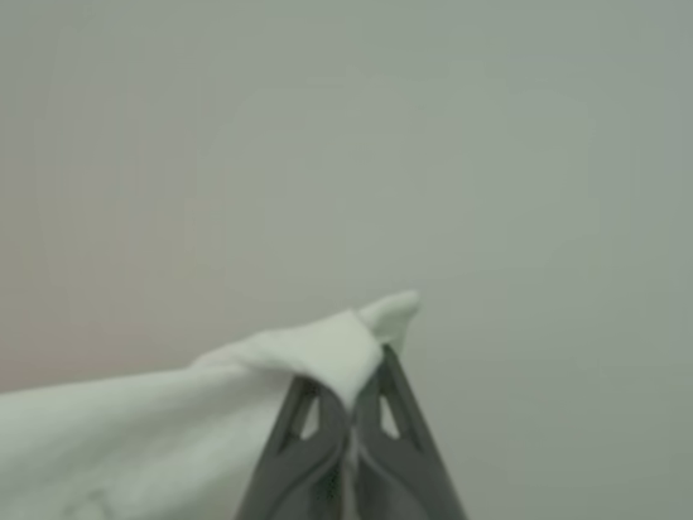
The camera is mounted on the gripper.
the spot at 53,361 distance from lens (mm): 279
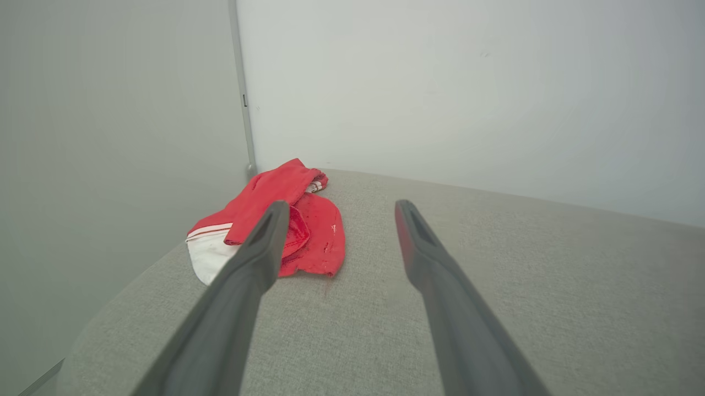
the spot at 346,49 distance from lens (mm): 697
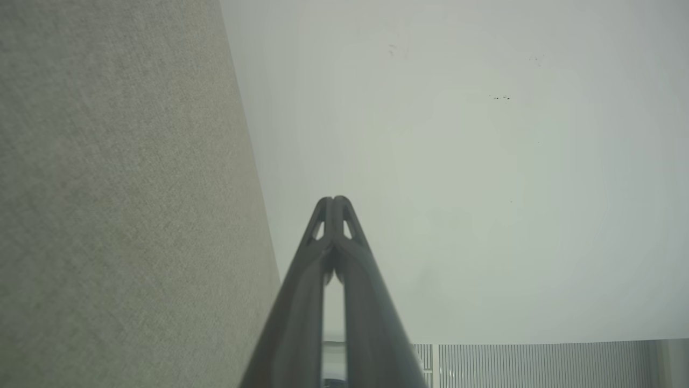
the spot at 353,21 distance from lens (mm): 500
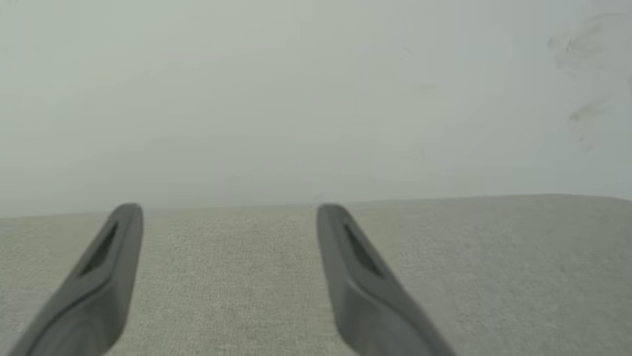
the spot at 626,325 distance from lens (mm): 317
